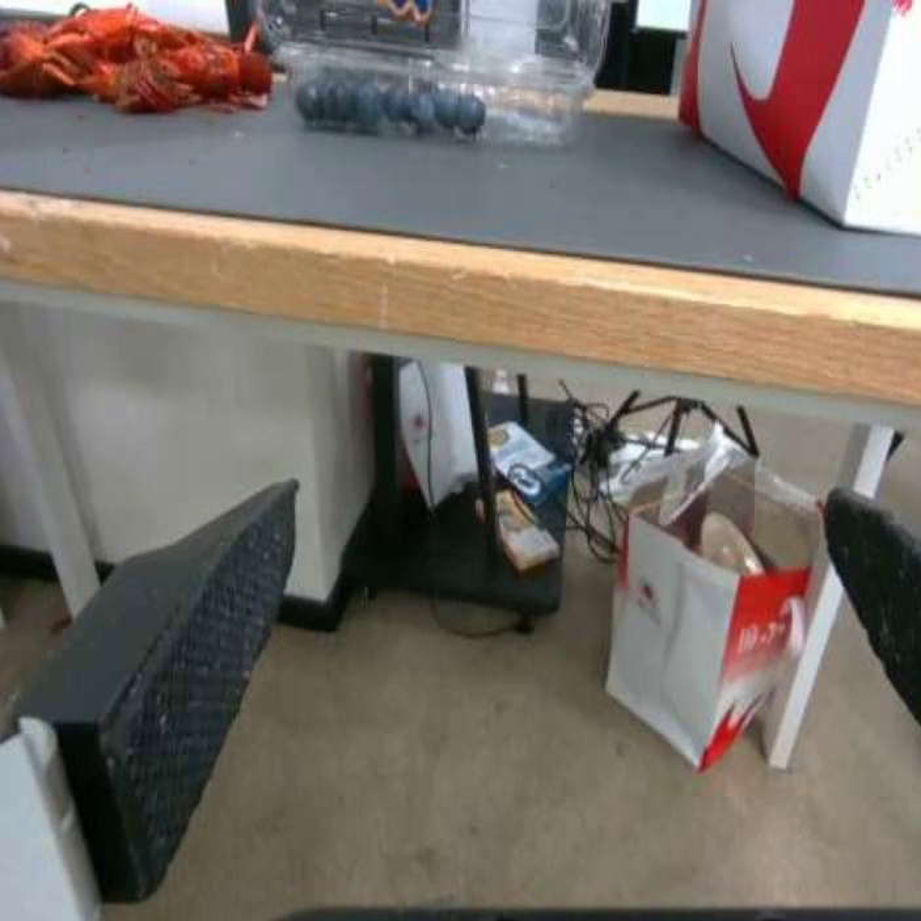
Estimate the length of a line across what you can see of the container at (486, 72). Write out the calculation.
Real size ≈ 19.0 cm
Endpoints: (288, 72), (595, 72)
Size in the image = 595 - 288 = 307 px
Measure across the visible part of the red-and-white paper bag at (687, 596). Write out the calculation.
Real size ≈ 28.9 cm
Endpoints: (617, 584), (803, 617)
Size in the image = √((803 - 617)² + (617 - 584)²) = 189 px
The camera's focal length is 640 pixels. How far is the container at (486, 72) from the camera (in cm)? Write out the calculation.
Depth = focal length × real size / size in the image = 640 × 19.0 / 307 = 39.6 cm
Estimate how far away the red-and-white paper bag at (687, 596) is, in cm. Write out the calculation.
Depth = focal length × real size / size in the image = 640 × 28.9 / 189 = 97.9 cm
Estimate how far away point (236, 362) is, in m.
1.033
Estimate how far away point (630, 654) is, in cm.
110.1
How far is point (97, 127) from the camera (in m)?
0.363
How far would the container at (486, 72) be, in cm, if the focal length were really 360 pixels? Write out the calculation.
Depth = focal length × real size / size in the image = 360 × 19.0 / 307 = 22.3 cm
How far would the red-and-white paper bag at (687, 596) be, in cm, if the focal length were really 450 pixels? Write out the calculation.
Depth = focal length × real size / size in the image = 450 × 28.9 / 189 = 68.8 cm
